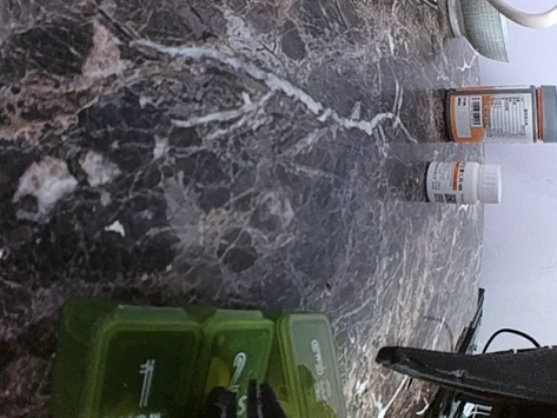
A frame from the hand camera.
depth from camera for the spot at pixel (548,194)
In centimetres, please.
Approx. 57.3 centimetres.
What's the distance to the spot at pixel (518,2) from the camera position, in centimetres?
Approx. 51.9 centimetres.
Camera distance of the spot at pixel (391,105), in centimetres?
Approx. 23.7 centimetres.
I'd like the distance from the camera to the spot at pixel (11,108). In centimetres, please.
Approx. 7.2 centimetres.
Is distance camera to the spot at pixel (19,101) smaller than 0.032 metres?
No.
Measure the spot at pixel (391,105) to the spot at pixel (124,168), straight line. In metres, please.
Approx. 0.185 metres.
